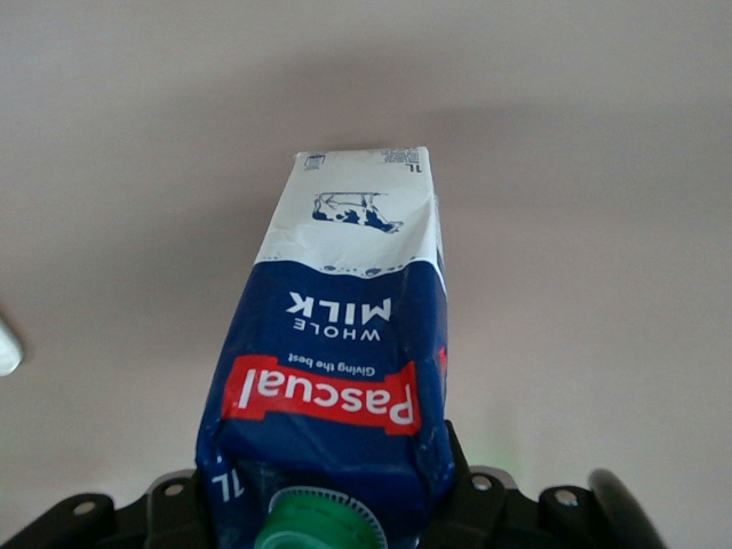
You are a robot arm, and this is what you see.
Check whether pixel <670, 472> lies at a greater depth than pixel <381, 208>.
Yes.
What's the range from the camera to pixel <357, 466>? I need it in centimetres.
10.2 cm.
how about pixel <410, 416>, is it farther than 20 cm from the camera
No.
camera-to-pixel <351, 195> minus camera-to-pixel <209, 507>? I need it in centimetres.
8.7 cm.
depth from camera for pixel <360, 172>
I need it in centimetres.
21.7 cm.
Can you measure pixel <670, 472> to pixel <357, 466>? I need it in centimetres.
56.5 cm.
need distance pixel <209, 507> to pixel <410, 416>
I need it in centimetres.
5.6 cm.
